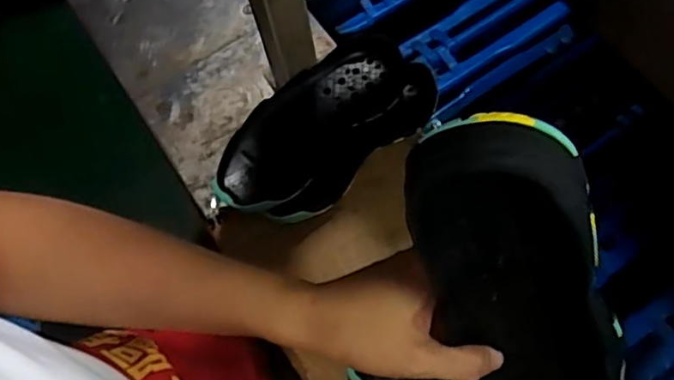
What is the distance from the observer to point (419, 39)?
83.2 centimetres

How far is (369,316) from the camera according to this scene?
33.8 cm

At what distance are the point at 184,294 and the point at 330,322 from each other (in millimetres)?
87

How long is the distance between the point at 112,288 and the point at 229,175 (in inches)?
11.56

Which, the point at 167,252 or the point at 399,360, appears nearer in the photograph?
the point at 399,360

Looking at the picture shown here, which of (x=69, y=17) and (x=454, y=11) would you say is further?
(x=69, y=17)

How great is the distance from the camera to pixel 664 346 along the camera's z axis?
64.0cm

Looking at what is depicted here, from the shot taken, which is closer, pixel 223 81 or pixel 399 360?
pixel 399 360

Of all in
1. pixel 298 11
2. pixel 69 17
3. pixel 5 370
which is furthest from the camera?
pixel 69 17

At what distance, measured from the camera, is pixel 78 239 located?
1.240ft

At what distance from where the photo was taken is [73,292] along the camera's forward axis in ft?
1.198

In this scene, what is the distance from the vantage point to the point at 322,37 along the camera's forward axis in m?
0.777

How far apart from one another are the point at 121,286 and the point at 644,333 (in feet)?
1.742

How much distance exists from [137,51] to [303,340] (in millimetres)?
572

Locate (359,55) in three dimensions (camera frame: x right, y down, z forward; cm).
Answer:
(2.4, -14.2, 67.9)

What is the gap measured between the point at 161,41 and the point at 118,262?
0.497 meters

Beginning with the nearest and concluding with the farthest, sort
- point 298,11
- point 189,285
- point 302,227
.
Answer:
point 189,285, point 298,11, point 302,227

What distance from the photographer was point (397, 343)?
336 millimetres

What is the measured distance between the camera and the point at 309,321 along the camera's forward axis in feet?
1.133

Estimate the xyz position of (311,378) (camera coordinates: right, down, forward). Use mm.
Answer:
(-24, 180, 622)

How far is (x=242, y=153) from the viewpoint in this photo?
2.174ft

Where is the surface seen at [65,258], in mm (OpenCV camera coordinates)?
(-152, 38, 370)

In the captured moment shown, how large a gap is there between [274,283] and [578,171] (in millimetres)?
177
